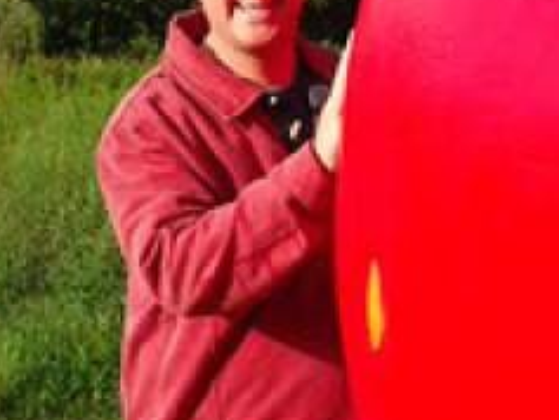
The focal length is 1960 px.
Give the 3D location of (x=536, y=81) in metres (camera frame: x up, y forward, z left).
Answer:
(0.11, 1.64, -0.22)

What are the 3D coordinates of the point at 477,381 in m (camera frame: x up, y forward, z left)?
(-0.15, 1.70, -0.17)

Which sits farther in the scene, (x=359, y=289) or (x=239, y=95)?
(x=239, y=95)

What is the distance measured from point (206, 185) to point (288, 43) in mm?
257

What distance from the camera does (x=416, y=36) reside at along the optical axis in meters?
1.83

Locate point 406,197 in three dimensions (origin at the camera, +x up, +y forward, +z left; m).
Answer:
(0.01, 1.80, -0.12)

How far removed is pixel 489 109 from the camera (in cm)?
169

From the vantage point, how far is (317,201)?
223cm

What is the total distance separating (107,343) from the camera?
671 cm

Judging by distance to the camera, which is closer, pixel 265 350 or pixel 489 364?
pixel 489 364

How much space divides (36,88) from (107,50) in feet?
9.91

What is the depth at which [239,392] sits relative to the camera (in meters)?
2.64

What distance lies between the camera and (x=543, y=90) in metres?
1.63

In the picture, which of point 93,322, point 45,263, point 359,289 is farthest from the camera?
point 45,263

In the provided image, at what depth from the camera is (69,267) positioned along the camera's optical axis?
7.86 metres

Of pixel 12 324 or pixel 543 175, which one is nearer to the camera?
pixel 543 175

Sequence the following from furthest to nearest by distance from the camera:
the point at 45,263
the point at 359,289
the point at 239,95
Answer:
1. the point at 45,263
2. the point at 239,95
3. the point at 359,289

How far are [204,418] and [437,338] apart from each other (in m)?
0.95

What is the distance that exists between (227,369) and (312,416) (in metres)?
0.13

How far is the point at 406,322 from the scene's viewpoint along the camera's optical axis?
5.91 feet

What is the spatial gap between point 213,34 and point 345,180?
0.73 meters

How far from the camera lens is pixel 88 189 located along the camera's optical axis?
963 centimetres

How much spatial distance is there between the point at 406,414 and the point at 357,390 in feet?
0.67
